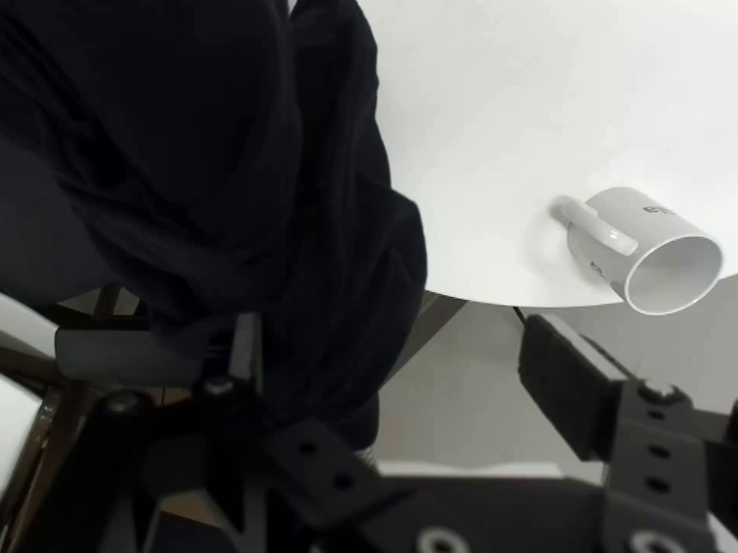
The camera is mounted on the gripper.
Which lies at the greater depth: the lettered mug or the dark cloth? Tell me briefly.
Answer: The lettered mug, it's more distant.
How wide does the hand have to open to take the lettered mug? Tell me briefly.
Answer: Something like 78 mm.
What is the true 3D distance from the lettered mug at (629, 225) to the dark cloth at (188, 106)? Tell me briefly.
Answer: It comes to 449 mm.
